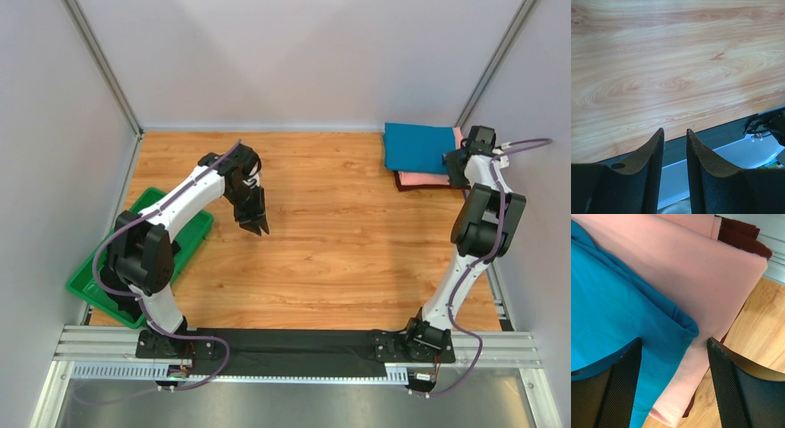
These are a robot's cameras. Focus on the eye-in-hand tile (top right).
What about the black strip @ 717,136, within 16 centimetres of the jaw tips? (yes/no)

no

